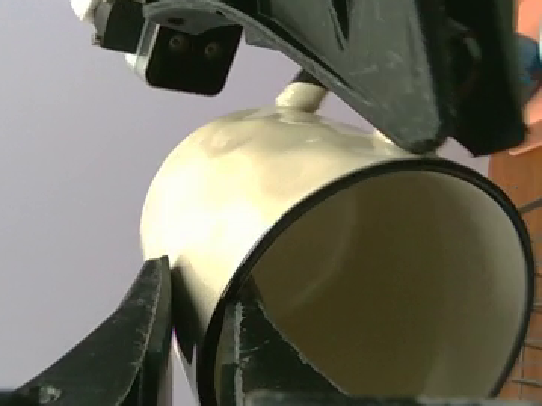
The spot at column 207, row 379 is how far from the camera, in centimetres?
12.1 cm.

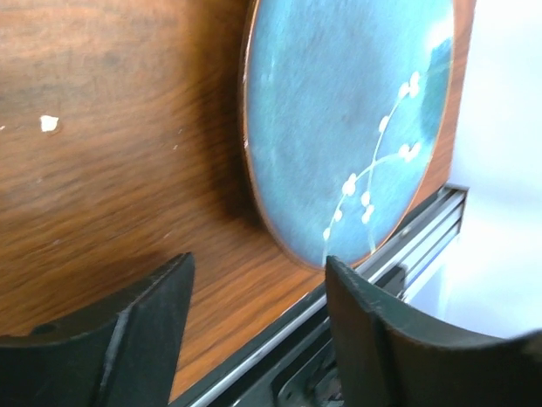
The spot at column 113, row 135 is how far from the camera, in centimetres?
12.7 cm.

